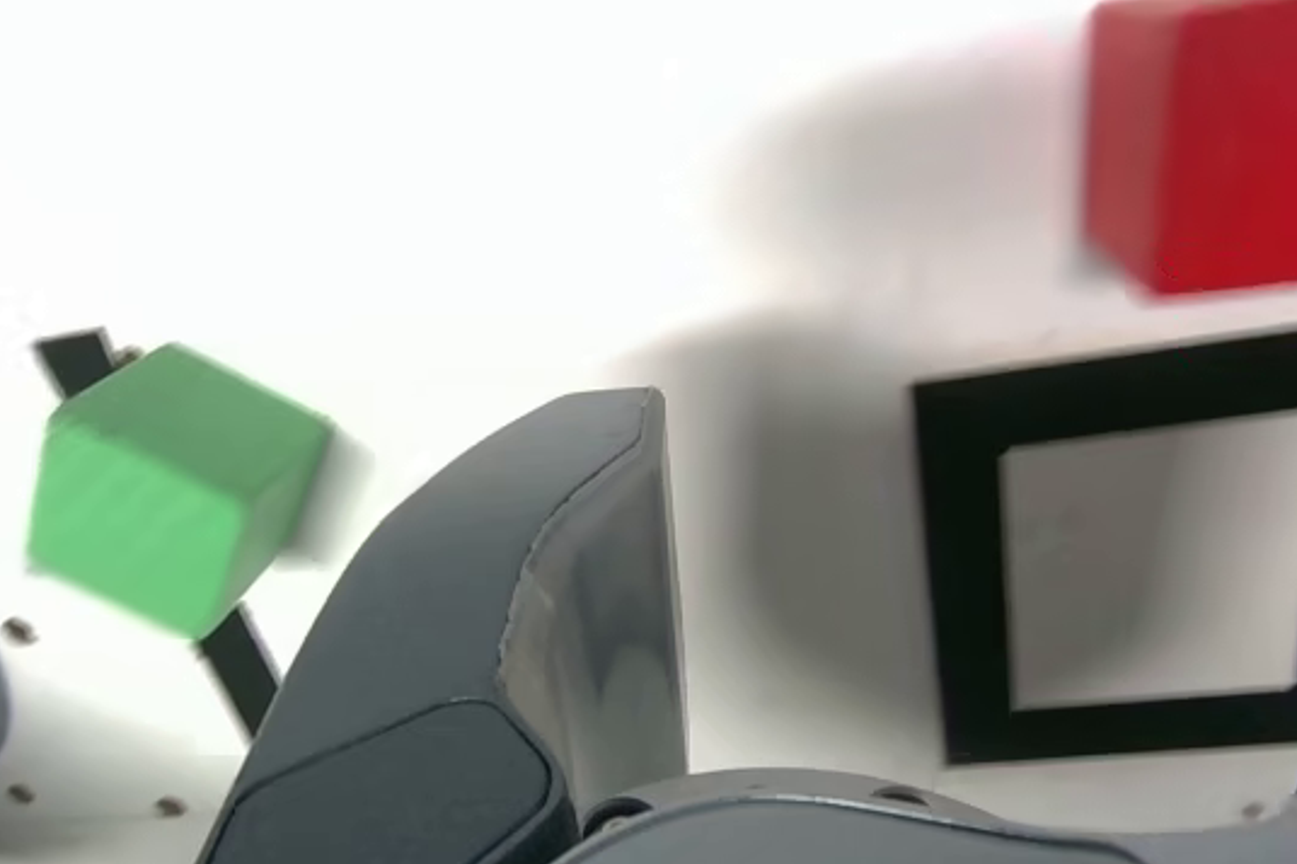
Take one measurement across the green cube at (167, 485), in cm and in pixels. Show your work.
Actual size: about 5.5 cm
Edge pixels: (114, 604), (222, 367)
Size in the image = sqrt((222 - 114)^2 + (604 - 367)^2) = 260 px
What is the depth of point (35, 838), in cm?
30.5
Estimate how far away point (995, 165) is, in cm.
17.0
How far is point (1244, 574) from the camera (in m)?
0.20
